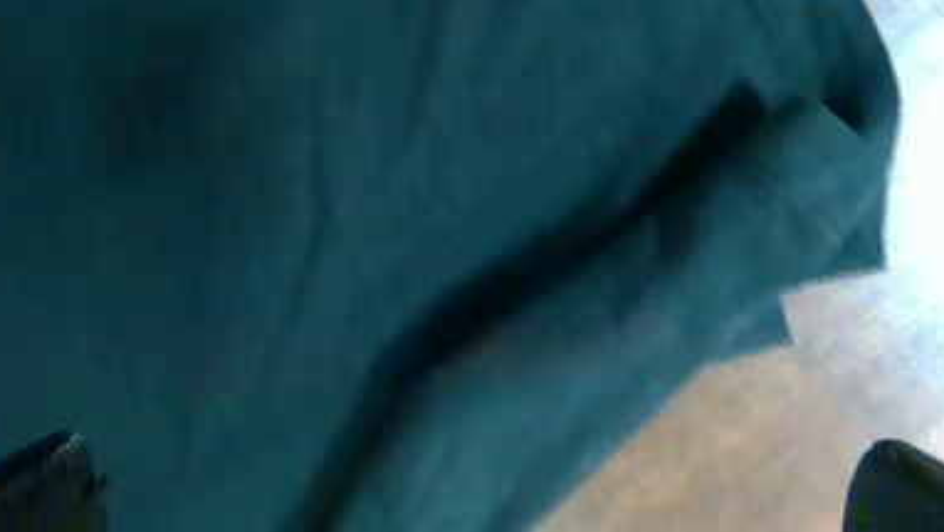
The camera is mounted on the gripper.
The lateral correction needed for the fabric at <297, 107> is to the left.
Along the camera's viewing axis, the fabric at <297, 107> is 234 mm out.
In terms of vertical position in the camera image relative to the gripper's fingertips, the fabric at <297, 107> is further up.
